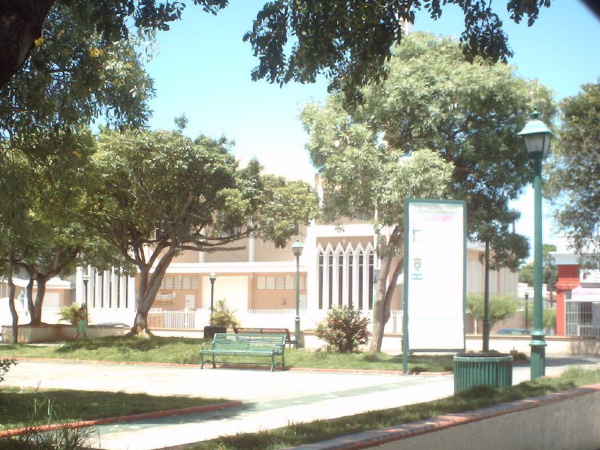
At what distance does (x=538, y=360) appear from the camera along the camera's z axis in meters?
12.3

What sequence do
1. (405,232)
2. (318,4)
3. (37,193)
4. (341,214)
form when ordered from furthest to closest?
(341,214)
(405,232)
(37,193)
(318,4)

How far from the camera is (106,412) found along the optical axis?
11650 millimetres

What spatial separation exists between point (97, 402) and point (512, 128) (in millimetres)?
16285

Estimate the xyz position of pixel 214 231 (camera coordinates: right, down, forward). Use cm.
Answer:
(-345, 28, 3278)

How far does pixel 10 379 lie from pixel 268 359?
7.30 m

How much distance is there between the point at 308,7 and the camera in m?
9.24

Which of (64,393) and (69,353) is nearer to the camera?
(64,393)

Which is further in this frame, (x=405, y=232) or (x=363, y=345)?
(x=363, y=345)

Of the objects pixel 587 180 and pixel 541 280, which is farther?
pixel 587 180

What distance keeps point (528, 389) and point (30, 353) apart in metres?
21.1

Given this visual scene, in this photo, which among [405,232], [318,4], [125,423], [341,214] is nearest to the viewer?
[318,4]

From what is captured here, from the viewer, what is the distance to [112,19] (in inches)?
374

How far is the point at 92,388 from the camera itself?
16152mm

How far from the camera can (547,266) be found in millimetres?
68482

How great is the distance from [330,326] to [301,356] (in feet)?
5.17

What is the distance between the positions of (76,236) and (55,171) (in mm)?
19151

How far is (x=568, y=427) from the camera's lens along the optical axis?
9.74 metres

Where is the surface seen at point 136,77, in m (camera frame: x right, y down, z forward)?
(-2.62, -2.37, 13.14)

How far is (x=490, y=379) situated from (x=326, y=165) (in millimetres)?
13667

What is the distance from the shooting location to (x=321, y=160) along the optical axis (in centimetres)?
2524

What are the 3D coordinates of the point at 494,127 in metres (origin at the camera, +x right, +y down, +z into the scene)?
(5.87, -2.95, 24.57)

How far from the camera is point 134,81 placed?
13.1 metres
